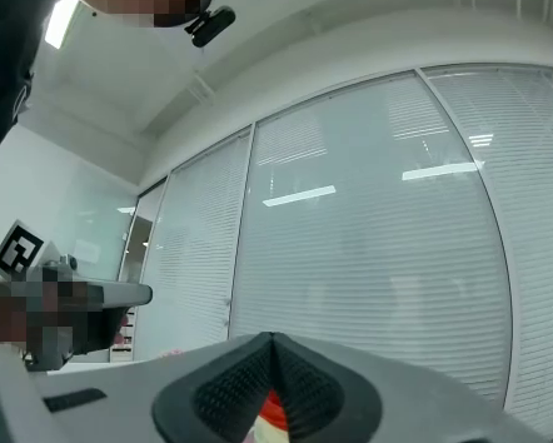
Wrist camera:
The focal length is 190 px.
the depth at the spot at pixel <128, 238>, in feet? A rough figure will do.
The depth is 7 feet.
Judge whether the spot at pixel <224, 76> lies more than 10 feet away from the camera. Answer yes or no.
no
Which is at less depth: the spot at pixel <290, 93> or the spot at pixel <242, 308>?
The spot at pixel <242, 308> is nearer.
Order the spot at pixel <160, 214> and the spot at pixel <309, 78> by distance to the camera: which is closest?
The spot at pixel <309, 78> is nearer the lens.
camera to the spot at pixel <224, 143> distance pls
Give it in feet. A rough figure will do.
Depth: 5 feet.
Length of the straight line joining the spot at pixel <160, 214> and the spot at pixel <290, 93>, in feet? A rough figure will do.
Just about 5 feet.
